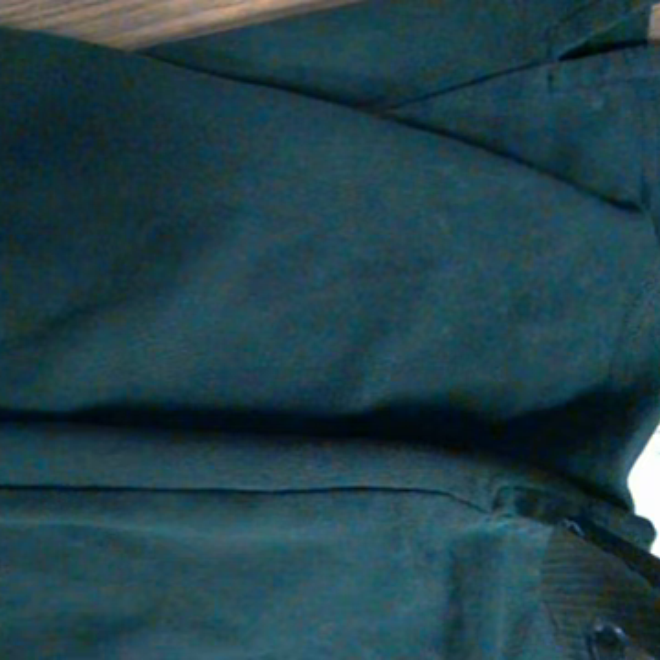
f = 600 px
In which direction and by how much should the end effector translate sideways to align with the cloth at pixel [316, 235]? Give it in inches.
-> right: 0.6 inches
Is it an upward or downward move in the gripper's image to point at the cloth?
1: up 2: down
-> 1
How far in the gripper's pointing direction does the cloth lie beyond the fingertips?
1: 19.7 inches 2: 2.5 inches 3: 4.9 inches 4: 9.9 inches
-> 3
